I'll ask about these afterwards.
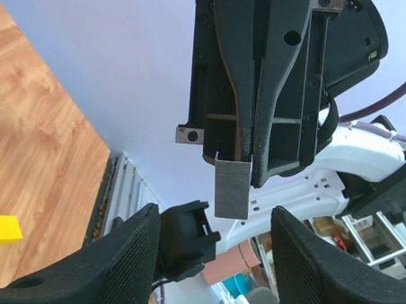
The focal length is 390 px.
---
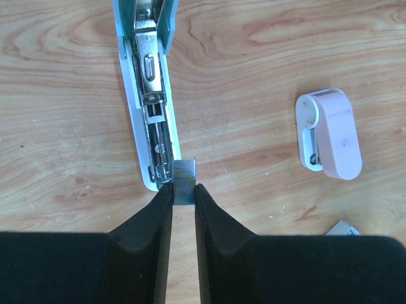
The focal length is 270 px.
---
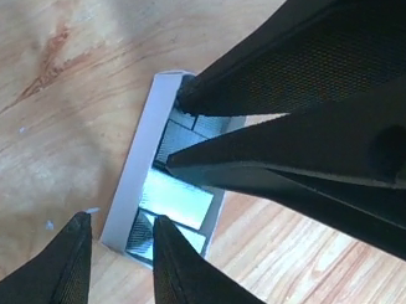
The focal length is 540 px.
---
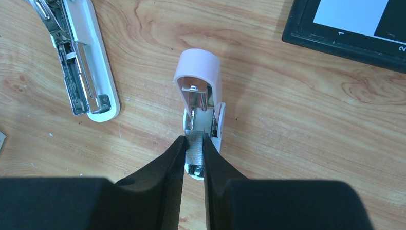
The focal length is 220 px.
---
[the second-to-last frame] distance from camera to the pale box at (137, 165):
15.7 cm
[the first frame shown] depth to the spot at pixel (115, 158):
79.3 cm
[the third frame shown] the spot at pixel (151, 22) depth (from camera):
16.4 cm
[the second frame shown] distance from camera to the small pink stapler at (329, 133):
19.6 cm
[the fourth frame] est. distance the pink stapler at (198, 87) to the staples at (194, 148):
4.9 cm
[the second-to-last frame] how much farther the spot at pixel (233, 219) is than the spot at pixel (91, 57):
4.0 cm
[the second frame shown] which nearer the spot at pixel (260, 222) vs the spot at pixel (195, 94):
the spot at pixel (195, 94)
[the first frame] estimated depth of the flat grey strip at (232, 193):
14.3 cm
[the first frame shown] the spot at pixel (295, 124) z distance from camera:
20.6 cm
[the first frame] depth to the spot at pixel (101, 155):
69.3 cm
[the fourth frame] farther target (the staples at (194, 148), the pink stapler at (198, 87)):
the staples
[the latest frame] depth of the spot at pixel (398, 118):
15.5 cm
